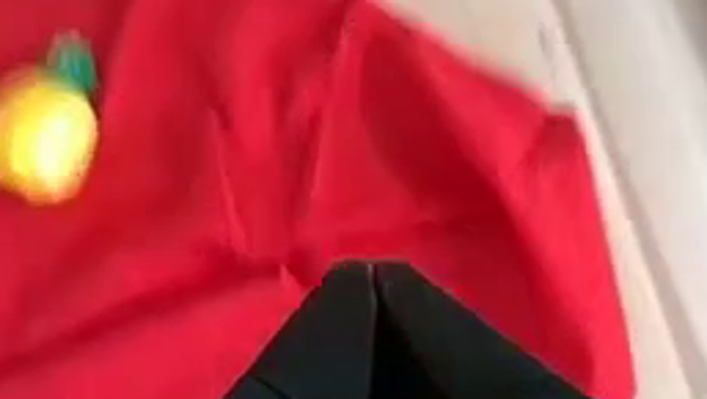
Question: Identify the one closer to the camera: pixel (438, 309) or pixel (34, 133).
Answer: pixel (438, 309)

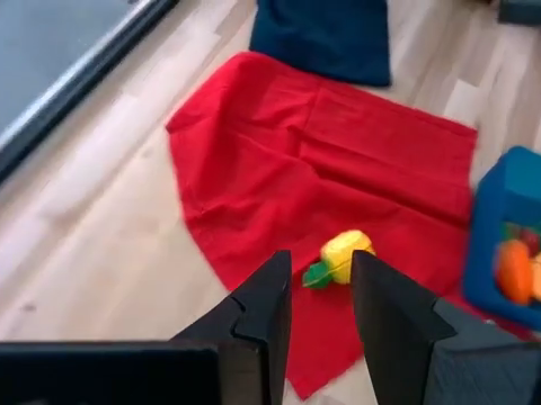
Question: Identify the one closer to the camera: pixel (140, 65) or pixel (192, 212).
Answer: pixel (192, 212)

